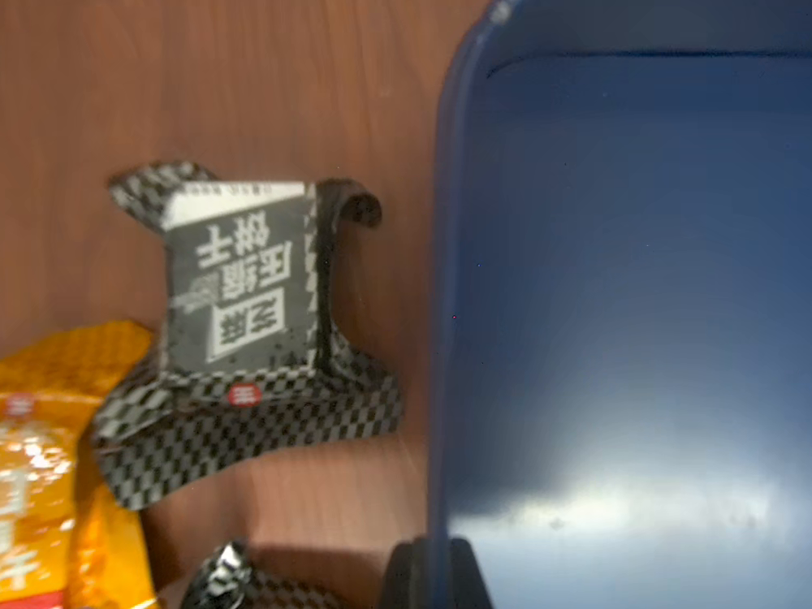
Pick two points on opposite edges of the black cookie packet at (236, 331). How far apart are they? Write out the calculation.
True size ~ 6.3 cm
Edge pixels: (221, 181), (250, 456)
Apparent size = sqrt((250 - 221)**2 + (456 - 181)**2) = 277 px
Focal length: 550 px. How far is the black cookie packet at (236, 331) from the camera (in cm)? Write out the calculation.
Distance = focal length * true size / apparent size = 550 * 6.3 / 277 = 12.5 cm
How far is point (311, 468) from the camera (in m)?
0.144
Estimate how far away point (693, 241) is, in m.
0.144
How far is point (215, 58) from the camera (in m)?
0.146
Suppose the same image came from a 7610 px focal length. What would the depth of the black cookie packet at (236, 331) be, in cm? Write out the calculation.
Distance = focal length * true size / apparent size = 7610 * 6.3 / 277 = 173.1 cm
